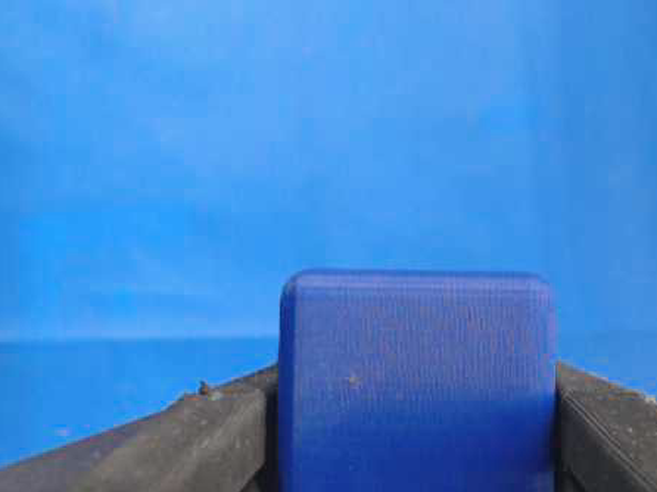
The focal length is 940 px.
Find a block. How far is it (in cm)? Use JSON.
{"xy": [417, 404], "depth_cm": 14.4}
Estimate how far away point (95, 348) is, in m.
0.390
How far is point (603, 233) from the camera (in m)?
0.402
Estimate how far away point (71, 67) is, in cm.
41.0
